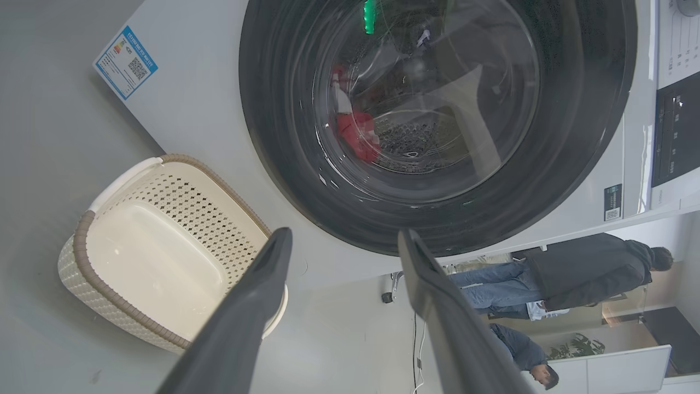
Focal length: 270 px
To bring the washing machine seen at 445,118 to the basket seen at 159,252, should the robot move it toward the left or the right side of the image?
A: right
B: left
B
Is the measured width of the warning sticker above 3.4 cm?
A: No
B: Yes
B
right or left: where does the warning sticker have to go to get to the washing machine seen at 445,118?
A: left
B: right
B
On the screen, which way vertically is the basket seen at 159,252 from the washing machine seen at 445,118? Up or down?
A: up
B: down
B
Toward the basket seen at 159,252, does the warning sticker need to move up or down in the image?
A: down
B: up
A
